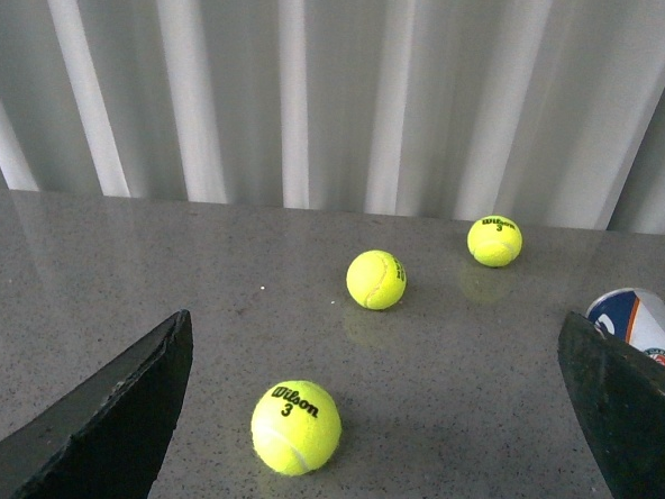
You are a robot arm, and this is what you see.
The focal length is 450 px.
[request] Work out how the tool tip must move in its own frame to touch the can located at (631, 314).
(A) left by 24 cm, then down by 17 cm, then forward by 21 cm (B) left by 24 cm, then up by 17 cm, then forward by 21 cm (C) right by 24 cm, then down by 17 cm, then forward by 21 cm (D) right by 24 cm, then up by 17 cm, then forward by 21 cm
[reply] C
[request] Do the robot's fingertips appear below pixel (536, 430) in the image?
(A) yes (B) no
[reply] B
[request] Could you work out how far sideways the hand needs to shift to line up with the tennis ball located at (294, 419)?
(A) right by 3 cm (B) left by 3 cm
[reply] B
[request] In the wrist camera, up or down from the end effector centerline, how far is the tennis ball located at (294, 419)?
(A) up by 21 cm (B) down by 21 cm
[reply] B
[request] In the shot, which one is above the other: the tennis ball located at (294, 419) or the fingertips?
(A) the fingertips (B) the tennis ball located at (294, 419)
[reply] A
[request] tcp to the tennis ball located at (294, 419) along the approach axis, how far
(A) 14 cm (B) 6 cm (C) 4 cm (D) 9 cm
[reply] A
